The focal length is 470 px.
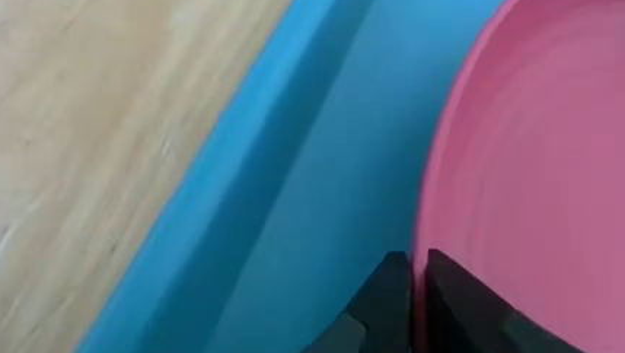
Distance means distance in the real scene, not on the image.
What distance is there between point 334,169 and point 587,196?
0.254 feet

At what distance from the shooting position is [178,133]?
128mm

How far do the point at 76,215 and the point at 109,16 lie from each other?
0.182ft

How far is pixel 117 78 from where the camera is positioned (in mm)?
128

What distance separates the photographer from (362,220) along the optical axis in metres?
0.134

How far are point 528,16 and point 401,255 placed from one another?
8.2cm

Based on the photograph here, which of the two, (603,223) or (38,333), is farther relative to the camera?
(603,223)

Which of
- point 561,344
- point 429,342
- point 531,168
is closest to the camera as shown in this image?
point 561,344

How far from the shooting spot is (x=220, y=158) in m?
0.106

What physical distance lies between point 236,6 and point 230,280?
0.277 feet

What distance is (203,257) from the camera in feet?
0.332

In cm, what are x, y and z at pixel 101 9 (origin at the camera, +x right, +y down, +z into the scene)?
(-5.6, -4.4, 13.3)

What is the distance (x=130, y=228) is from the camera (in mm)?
116

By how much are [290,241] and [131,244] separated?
3.8cm

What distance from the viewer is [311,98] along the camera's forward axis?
134 mm

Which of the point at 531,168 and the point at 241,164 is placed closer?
the point at 241,164

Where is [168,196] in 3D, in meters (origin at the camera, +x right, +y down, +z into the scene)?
(-0.035, 0.005, 0.121)

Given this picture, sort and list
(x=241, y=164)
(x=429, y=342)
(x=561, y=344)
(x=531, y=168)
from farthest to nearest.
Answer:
(x=531, y=168) > (x=241, y=164) > (x=429, y=342) > (x=561, y=344)

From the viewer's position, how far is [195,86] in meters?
0.135

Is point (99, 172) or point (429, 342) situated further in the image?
point (99, 172)

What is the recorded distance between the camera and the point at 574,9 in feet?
0.475

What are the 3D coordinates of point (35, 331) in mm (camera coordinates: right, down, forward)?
(-57, 32, 102)
